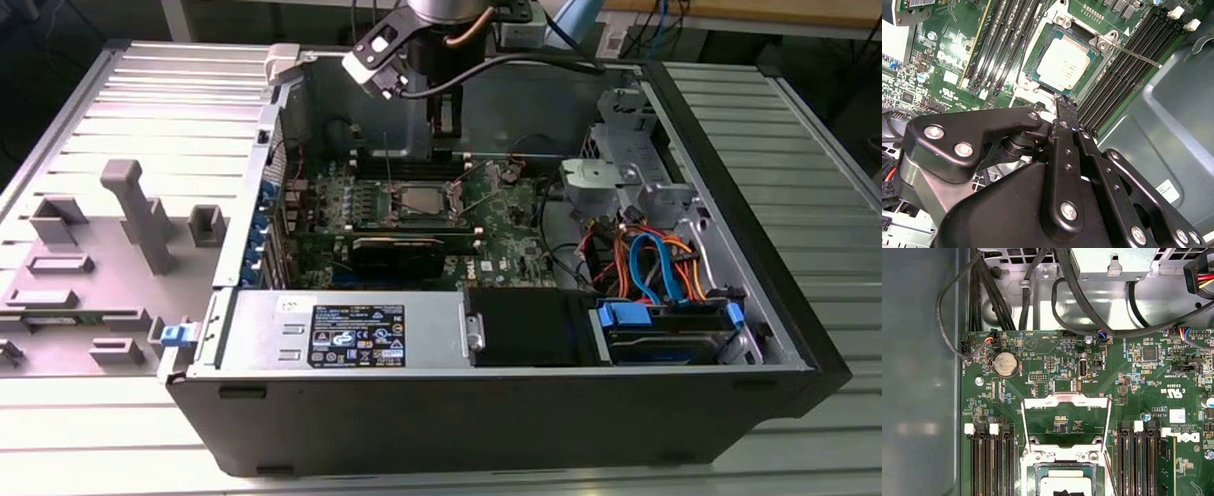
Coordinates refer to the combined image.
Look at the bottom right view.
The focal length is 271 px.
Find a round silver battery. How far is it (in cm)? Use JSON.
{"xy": [1005, 363], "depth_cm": 22.8}
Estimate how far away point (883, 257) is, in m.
0.138
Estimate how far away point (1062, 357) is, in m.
0.233
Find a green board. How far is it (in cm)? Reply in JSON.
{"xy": [1059, 367], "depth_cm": 23.2}
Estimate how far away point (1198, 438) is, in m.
0.225
